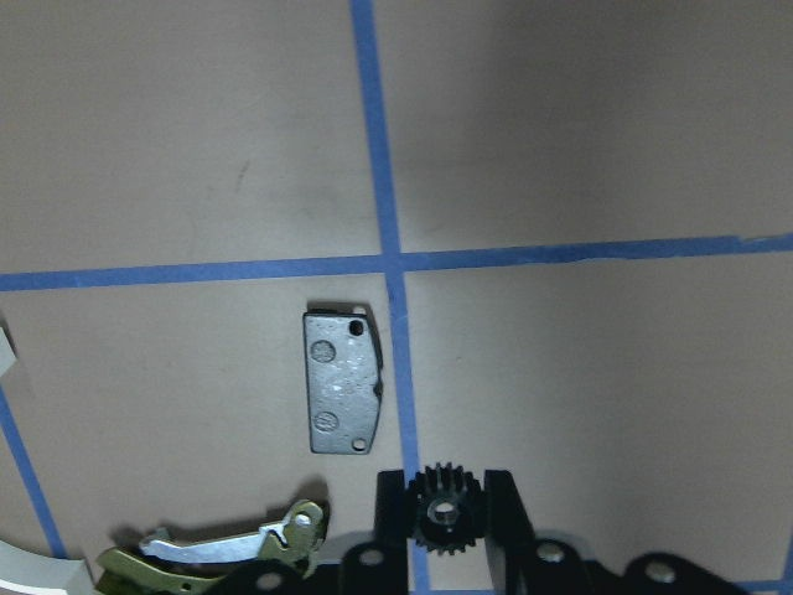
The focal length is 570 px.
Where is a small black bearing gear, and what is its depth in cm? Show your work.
Position in the image: (444, 495)
Opposite edges: (443, 467), (450, 553)
Apparent span = sqrt((450 - 443)^2 + (553 - 467)^2) = 86 px
True span ≈ 2.4 cm
Distance from the camera = focal length * true span / apparent span = 570 * 2.4 / 86 = 15.9 cm
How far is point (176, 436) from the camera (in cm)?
34.8
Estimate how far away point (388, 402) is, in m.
0.33
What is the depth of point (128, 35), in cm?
26.5
